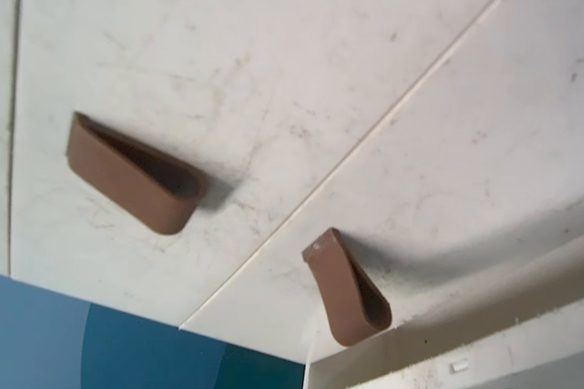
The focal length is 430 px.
(1) Work out how far the brown handle at x=159, y=188 is from the camera's viewpoint.
[A] 112 mm
[B] 74 mm
Solution: A
(2) would the brown handle at x=159, y=188 be more than 38 mm across
[A] No
[B] Yes
Solution: A
